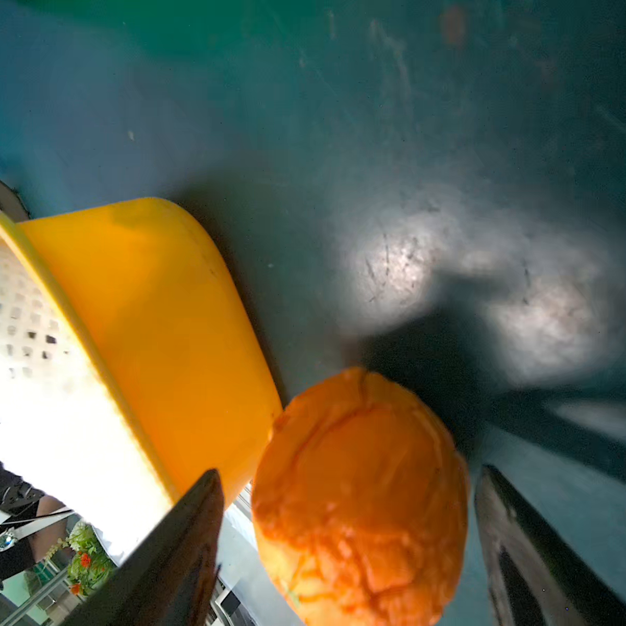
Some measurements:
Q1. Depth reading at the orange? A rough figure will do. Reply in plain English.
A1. 88 mm or so.

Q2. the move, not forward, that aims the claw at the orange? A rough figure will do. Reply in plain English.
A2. Jog 4 mm right and 9 mm up.

